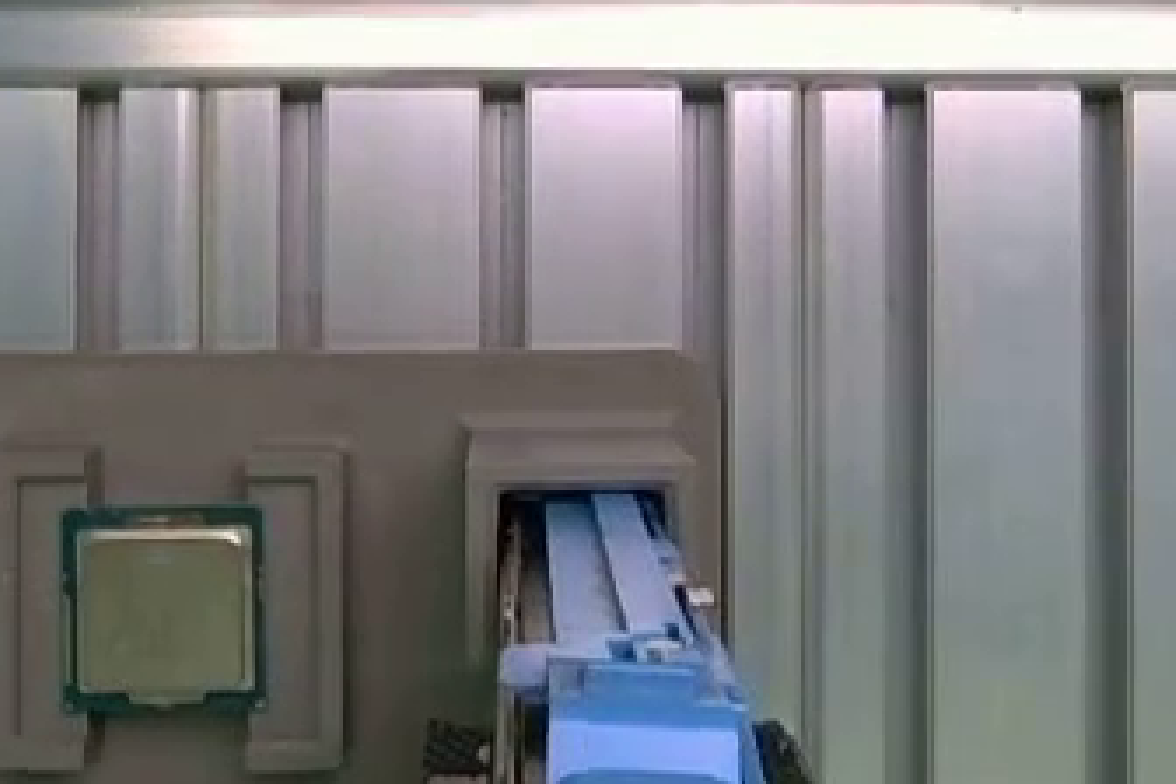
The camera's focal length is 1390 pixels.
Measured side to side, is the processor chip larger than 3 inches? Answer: No.
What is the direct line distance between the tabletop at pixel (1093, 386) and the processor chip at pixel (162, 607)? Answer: About 7.2 inches.
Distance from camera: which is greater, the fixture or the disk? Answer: The fixture.
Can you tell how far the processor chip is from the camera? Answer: About 9.8 inches.
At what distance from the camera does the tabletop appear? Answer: About 10.8 inches.
